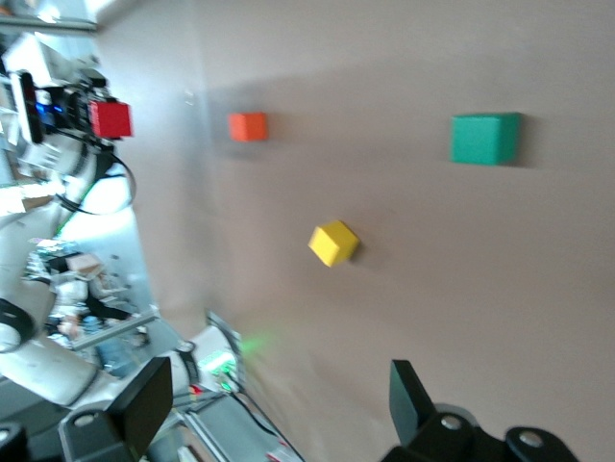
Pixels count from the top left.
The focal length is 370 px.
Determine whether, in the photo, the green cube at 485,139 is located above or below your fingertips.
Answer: The green cube at 485,139 appears above the fingertips in the photo.
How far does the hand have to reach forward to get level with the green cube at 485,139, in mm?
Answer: That'd be 223 mm.
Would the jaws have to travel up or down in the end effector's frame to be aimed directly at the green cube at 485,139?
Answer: You'd move up.
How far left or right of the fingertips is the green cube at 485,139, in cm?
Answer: 19.0 cm to the right or so.
